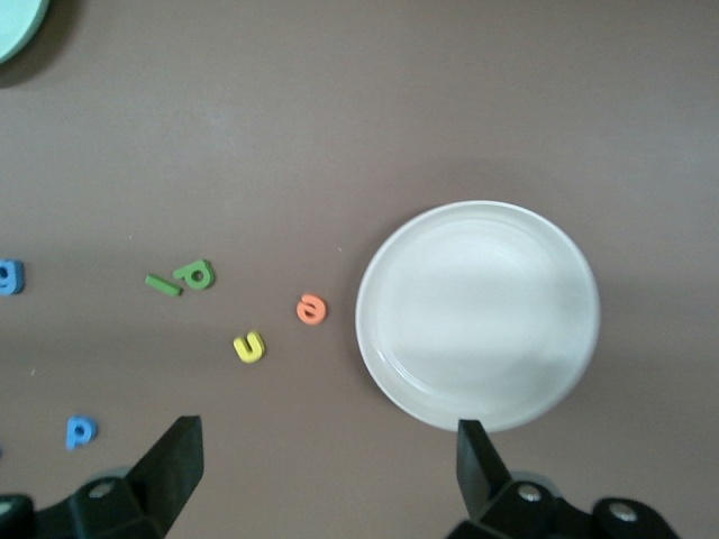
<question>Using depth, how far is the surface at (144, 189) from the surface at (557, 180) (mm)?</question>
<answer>359 millimeters.</answer>
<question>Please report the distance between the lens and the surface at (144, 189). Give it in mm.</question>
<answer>386 millimeters.</answer>
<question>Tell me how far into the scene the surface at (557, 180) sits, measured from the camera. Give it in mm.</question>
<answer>362 millimeters.</answer>
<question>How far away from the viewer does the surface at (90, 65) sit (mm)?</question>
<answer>372 millimeters.</answer>
